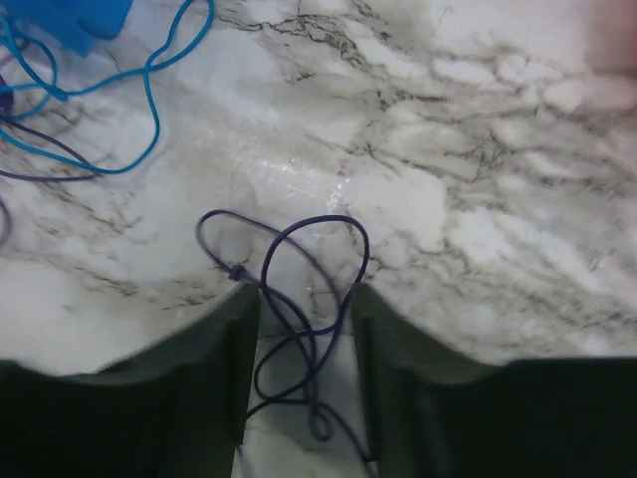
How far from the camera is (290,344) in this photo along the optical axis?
15.6cm

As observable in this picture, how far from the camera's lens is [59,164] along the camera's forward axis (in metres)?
0.174

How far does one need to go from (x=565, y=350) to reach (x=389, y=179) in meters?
0.091

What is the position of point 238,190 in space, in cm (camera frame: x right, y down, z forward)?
(-3.4, -2.1, 16.2)

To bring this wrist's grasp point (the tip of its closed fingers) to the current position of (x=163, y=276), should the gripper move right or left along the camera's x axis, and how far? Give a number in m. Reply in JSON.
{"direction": "left", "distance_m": 0.060}

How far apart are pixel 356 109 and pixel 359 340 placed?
92 millimetres

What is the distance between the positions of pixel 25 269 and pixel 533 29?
23.7cm

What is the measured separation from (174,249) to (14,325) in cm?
8.3

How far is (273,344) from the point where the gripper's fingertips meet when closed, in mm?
26

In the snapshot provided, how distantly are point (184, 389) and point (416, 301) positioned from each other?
104mm

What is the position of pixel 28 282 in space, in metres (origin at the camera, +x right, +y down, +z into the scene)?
(-0.131, 0.018, 0.173)

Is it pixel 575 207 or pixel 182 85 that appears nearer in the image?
pixel 575 207

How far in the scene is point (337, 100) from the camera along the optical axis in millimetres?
159

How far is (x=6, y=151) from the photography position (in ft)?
0.585

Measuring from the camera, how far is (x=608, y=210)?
0.468 ft

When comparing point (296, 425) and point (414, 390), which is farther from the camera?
point (296, 425)

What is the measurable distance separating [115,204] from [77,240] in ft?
0.079

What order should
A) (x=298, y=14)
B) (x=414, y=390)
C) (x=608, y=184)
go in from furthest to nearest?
1. (x=298, y=14)
2. (x=608, y=184)
3. (x=414, y=390)

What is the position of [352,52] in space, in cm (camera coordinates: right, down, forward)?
(1.3, -7.7, 15.9)

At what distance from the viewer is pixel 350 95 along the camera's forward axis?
0.158 m

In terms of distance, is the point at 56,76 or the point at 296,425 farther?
the point at 56,76

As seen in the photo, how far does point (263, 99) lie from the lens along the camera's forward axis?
0.163 meters

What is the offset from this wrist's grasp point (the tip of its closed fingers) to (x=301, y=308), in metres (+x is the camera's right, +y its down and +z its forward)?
(-0.002, 0.007, 0.007)

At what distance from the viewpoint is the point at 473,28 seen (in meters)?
0.153

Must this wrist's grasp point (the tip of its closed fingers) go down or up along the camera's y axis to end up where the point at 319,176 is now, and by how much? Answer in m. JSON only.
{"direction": "up", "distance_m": 0.046}

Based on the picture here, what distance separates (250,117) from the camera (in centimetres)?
16.3

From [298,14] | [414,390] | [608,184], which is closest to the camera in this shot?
[414,390]
